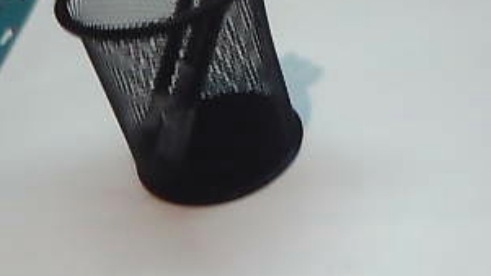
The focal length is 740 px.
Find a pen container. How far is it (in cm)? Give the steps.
Pixel: (235, 126)
Edges: (112, 105), (268, 27)
Size in pixels = √((268 - 112)² + (105 - 27)²) = 174 px
Actual size ≈ 7.3 cm
Depth = focal length × actual size / size in pixels = 740 × 7.3 / 174 = 31.0 cm
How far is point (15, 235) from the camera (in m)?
0.35
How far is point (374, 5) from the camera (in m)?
0.44
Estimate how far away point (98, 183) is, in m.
0.37
